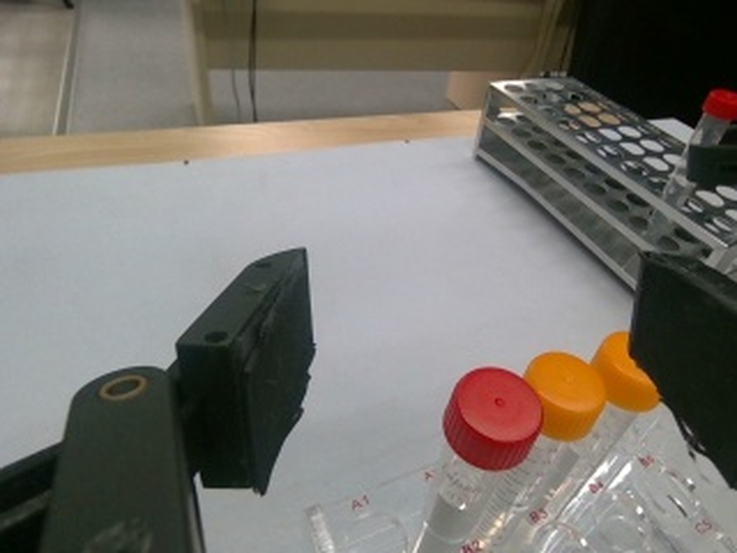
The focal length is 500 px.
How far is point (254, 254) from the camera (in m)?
0.33
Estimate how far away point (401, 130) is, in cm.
55.0
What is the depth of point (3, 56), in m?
2.14
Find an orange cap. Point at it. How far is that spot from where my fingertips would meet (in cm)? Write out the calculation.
Where the fingertips would meet: at (465, 285), depth ≈ 11.2 cm
Orange cap: at (565, 383), depth ≈ 12.3 cm
Ahead = object depth − fingertip depth = 12.3 − 11.2 = 1.1 cm
Right of the fingertips ≈ 2.6 cm
Down from the fingertips ≈ 2.4 cm
Total distance = √(ahead² + right² + down²) = √(1.1² + 2.6² + 2.4²) = 3.7 cm
